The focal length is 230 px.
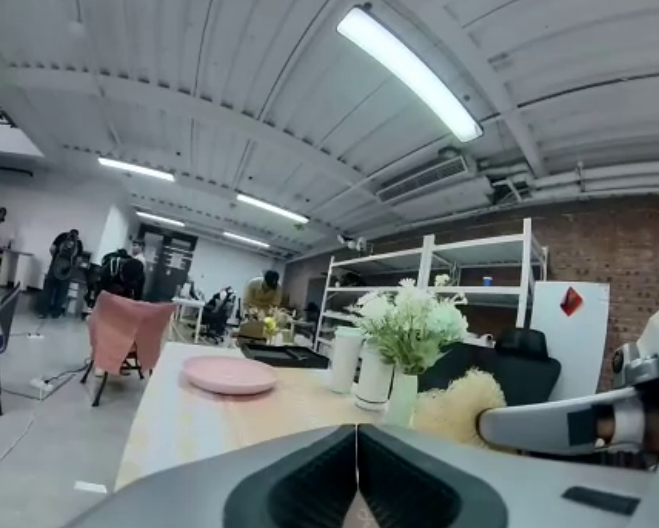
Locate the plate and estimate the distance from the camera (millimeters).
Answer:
[228,376], 548 millimeters

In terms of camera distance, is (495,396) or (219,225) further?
(219,225)

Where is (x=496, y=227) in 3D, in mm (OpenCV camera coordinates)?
(1859, -491, 2277)

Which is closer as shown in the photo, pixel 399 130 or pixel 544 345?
pixel 544 345

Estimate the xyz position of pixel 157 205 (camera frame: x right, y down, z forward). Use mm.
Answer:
(-4148, -1556, 5124)

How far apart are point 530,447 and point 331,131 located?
2.854 metres

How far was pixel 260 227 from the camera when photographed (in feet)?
19.109

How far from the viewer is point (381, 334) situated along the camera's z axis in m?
0.418

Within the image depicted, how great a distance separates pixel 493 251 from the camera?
6.097 ft

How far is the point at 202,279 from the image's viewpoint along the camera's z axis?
5422 millimetres

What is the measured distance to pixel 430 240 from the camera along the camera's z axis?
2275mm

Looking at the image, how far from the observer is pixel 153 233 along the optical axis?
542.9cm

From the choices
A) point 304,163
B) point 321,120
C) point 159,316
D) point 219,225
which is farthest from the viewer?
point 219,225

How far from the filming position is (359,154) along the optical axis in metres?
2.746

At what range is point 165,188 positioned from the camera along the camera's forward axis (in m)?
4.457

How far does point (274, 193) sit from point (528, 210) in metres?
3.775

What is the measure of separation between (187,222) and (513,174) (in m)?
6.335

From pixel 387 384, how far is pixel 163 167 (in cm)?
472.3
